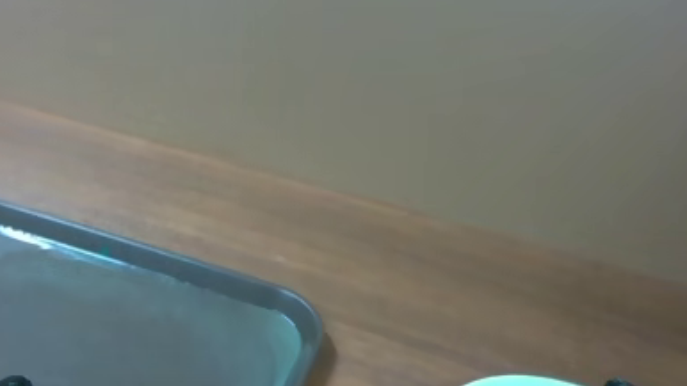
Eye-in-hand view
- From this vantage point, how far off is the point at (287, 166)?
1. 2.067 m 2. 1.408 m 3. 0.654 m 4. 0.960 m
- 3
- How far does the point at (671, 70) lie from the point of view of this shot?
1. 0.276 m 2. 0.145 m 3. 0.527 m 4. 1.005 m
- 3
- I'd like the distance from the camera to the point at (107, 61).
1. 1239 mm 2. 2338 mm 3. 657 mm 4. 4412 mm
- 3
